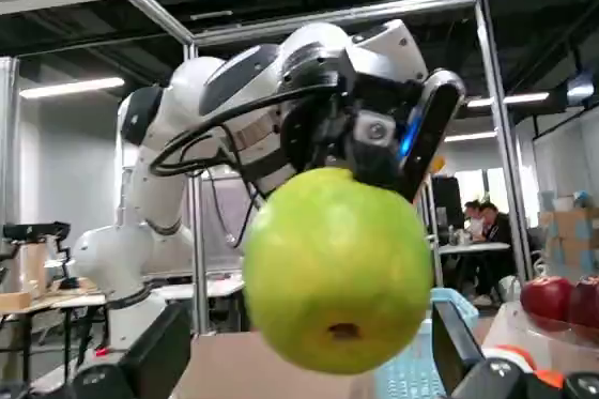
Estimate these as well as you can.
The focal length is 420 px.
Taken left-right from the claw, the apple near (339, 276) is located 0.009 m right.
